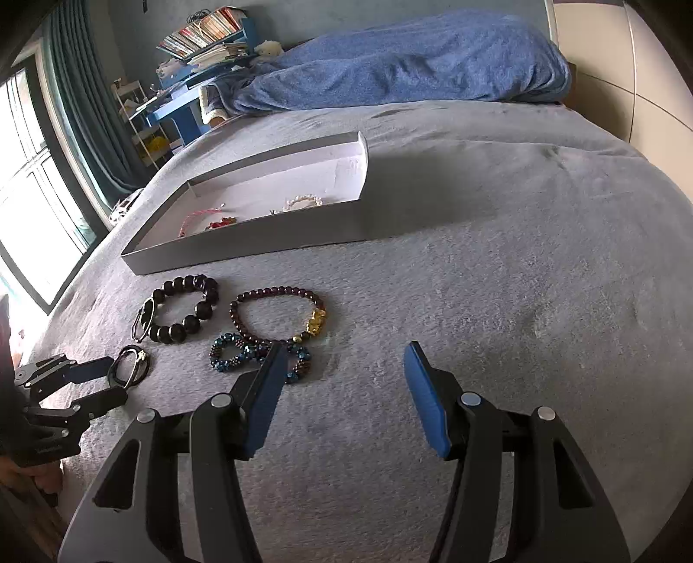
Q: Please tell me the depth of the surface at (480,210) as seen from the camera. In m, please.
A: That's 0.207 metres.
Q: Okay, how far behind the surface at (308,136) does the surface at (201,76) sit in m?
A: Around 0.482 metres, I think.
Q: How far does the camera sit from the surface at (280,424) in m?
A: Estimated at 0.123 metres.
